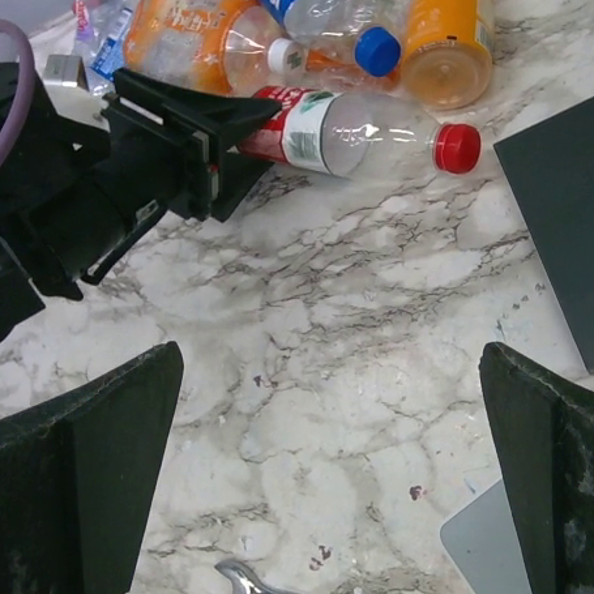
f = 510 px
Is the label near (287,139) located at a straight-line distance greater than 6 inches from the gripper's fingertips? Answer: Yes.
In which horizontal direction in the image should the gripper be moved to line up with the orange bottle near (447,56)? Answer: right
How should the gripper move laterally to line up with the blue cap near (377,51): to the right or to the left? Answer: right
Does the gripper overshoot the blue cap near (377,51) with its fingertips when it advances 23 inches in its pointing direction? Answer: Yes.
